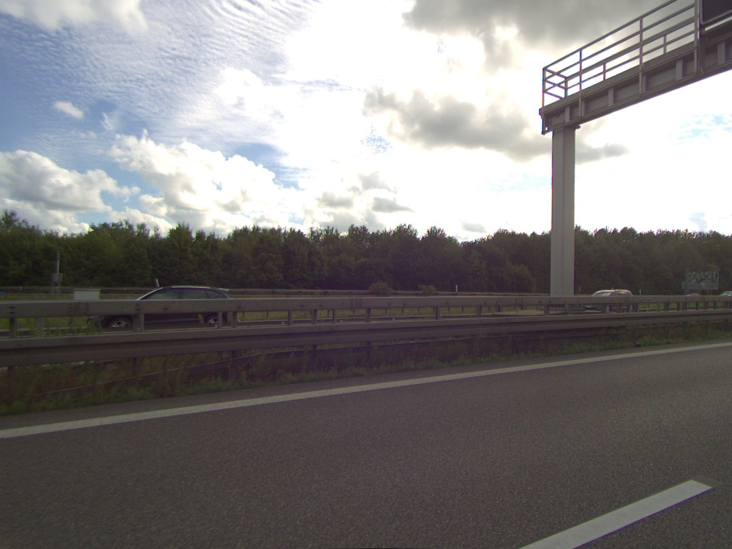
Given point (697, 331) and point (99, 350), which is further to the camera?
point (697, 331)

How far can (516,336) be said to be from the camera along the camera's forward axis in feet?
32.7

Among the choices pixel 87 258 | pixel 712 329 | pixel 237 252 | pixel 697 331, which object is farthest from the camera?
pixel 237 252

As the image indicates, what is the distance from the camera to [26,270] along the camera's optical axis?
4580 centimetres

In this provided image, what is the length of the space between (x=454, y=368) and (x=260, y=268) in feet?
150

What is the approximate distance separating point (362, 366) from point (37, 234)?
54.0 metres

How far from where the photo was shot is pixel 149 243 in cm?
4898

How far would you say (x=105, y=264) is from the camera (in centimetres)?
4925

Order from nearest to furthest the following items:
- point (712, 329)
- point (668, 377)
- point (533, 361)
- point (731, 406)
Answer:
point (731, 406) → point (668, 377) → point (533, 361) → point (712, 329)

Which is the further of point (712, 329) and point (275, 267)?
point (275, 267)

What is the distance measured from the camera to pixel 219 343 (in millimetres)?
6500

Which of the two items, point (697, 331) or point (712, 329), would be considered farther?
point (712, 329)

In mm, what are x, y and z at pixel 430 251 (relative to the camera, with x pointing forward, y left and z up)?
(65377, -9411, 3243)

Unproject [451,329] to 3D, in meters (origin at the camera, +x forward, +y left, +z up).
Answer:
(8.57, -1.64, -1.02)

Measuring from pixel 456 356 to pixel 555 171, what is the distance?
6226mm

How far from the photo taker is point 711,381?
663 centimetres

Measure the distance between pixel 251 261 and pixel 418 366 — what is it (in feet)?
151

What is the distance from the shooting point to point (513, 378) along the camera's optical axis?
6.76 metres

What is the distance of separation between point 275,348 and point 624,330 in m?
10.5

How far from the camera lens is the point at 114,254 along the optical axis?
51.1 meters

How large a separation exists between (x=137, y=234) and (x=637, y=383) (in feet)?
173

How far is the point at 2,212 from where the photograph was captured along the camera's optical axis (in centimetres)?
5032

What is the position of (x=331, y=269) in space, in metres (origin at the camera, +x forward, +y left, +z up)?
(58.75, 4.38, 0.59)
